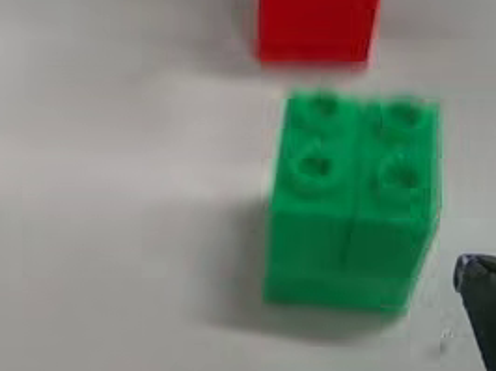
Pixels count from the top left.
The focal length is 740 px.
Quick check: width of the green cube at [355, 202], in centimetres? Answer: About 3.0 cm
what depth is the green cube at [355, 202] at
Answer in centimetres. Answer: About 13.7 cm
